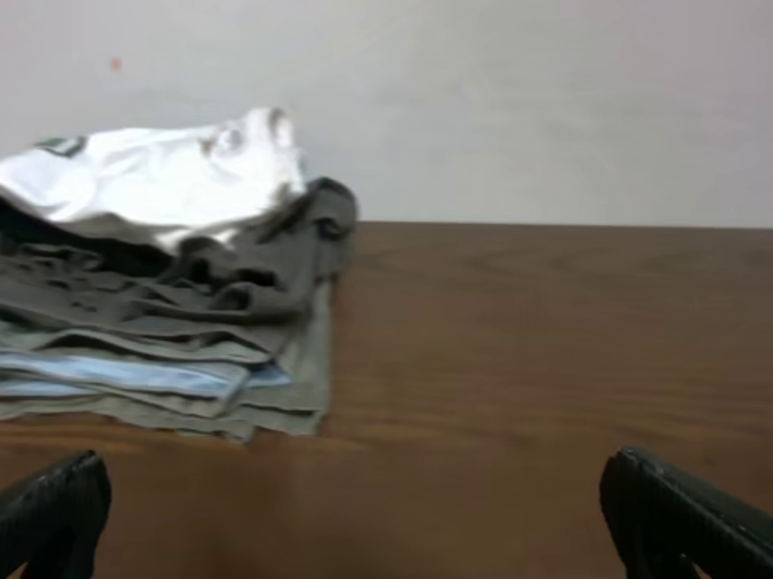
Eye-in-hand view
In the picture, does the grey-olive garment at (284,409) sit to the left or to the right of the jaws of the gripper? left
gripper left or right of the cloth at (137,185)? right
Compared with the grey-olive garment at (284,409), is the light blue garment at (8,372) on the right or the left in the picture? left
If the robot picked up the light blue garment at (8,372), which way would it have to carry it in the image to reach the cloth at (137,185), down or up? up
